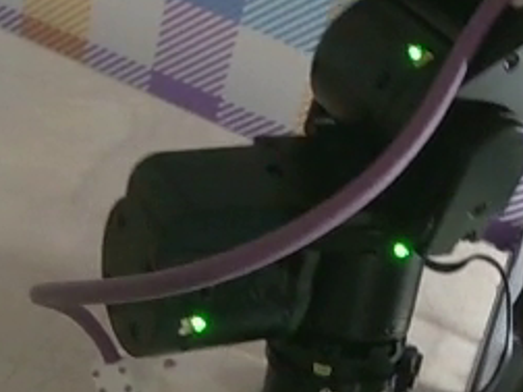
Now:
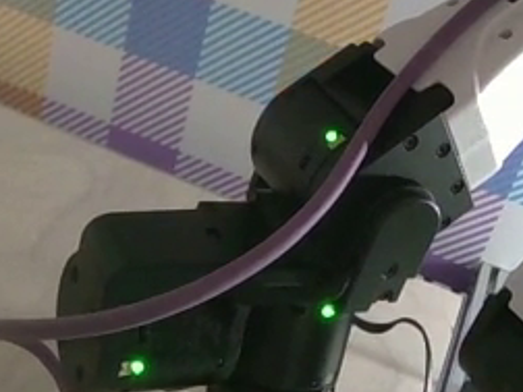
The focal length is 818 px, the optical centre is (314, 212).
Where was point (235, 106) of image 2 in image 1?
[280, 54]
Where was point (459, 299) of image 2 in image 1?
[504, 257]
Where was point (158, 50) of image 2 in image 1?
out of view
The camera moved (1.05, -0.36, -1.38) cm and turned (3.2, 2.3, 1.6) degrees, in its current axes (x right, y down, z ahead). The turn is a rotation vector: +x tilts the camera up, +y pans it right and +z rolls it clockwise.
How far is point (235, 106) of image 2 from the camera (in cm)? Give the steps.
In image 1: (280, 54)
Lens distortion: small
With the camera's turn undone = (280, 54) rotated by (-3.2, -2.3, -1.6) degrees = (244, 102)
Shift in x = 244 - 235 = 9 px, too small to triangulate
Estimated depth ≈ 87.6 cm
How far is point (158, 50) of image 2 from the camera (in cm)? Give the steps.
In image 1: out of view, so can't triangulate
Estimated depth ≈ 87.8 cm
